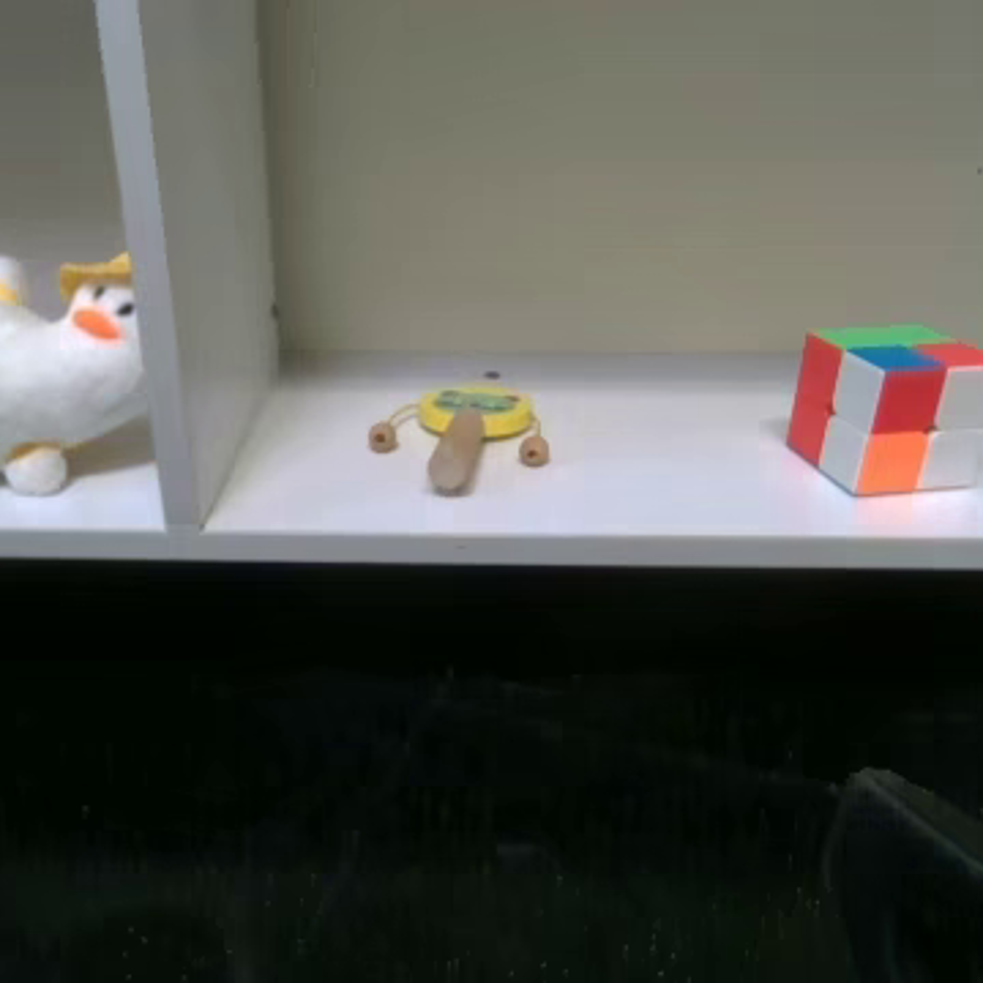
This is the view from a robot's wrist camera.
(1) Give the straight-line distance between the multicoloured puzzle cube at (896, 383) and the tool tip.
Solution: 283 mm
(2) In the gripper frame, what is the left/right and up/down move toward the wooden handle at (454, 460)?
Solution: right 14 mm / down 74 mm
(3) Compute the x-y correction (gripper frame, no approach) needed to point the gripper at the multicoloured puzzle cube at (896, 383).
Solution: right 168 mm / down 38 mm
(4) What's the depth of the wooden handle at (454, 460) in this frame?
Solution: 340 mm
